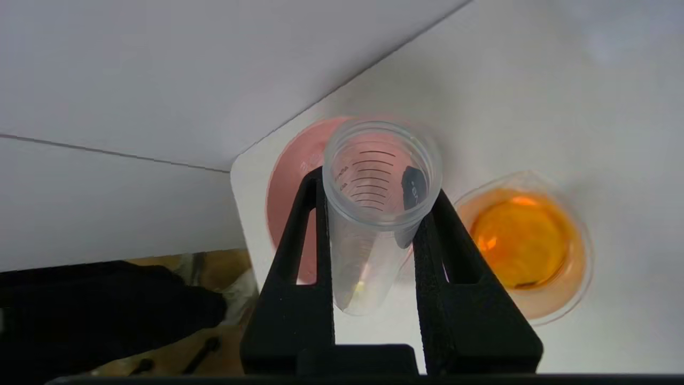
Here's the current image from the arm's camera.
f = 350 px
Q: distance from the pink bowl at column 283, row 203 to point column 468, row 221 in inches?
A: Around 6.7 inches
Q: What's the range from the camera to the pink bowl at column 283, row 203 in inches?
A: Around 13.2 inches
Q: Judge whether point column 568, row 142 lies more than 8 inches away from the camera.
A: Yes
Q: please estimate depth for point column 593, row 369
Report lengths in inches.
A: Around 10.0 inches
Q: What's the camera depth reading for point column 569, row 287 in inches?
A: Around 10.5 inches
